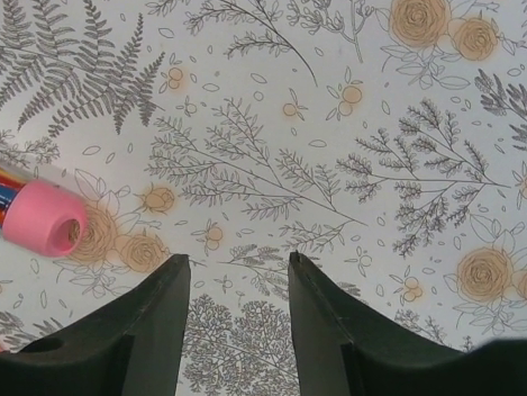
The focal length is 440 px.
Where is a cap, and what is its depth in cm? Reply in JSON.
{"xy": [45, 218], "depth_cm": 26.3}
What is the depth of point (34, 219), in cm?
26.1
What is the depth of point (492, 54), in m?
0.289
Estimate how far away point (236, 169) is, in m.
0.299
